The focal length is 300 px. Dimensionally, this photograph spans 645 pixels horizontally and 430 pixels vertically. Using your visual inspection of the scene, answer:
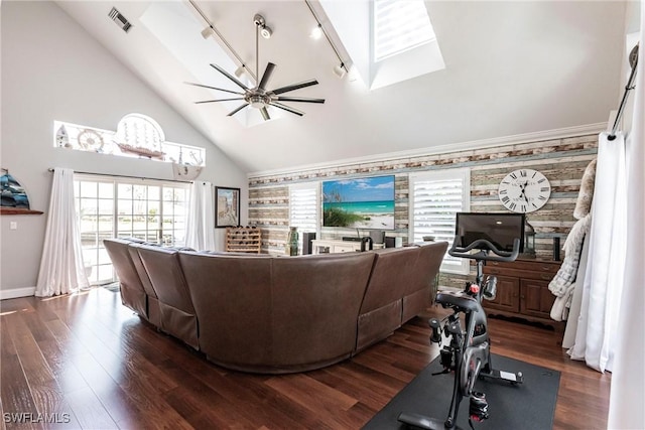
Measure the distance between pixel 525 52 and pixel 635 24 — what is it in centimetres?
103

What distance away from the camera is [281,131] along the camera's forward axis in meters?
6.05

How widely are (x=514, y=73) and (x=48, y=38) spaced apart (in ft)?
23.7

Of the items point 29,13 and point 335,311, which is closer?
point 335,311

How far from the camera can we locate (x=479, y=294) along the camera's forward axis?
7.25ft

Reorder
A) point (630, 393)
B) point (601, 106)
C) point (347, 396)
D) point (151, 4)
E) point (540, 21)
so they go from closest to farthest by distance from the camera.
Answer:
point (630, 393), point (347, 396), point (540, 21), point (601, 106), point (151, 4)

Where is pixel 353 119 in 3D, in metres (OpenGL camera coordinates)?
(0.53, 1.65, -5.09)

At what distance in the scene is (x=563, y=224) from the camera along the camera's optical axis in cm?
401

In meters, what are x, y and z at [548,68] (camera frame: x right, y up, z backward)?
(2.62, 1.69, -3.42)

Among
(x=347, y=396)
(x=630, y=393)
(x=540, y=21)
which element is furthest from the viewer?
(x=540, y=21)

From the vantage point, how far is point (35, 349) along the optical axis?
9.39ft

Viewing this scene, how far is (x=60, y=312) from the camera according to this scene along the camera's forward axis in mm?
3986

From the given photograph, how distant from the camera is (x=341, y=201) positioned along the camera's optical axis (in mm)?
6250

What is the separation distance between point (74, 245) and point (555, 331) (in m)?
7.32

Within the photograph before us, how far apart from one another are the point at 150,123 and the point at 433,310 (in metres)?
6.62

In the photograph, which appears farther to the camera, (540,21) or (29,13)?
(29,13)

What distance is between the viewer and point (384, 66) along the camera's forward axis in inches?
168

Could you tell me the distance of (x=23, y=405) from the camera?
203 centimetres

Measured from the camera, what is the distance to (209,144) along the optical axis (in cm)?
734

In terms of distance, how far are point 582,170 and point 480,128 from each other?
1.38m

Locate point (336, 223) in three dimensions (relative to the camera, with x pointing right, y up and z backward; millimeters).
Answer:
(292, -173, -6348)

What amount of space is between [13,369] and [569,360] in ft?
16.3

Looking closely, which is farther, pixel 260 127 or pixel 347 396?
pixel 260 127
